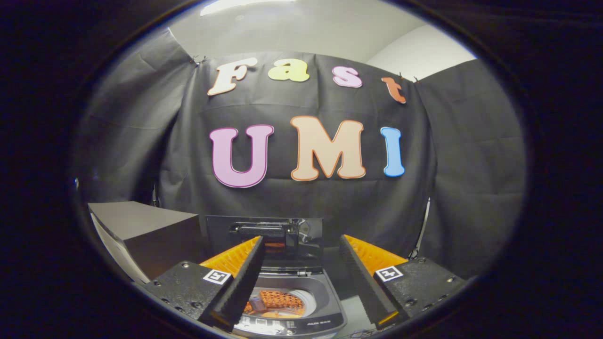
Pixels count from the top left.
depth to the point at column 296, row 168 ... 61.5 cm
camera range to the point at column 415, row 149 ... 74.8 cm
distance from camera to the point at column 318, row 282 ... 37.7 cm
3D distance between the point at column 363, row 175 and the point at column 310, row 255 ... 45.0 cm
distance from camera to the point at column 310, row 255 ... 42.2 cm
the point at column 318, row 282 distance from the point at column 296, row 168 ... 49.2 cm
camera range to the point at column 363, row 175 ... 66.8 cm
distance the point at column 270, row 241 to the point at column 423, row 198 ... 92.5 cm
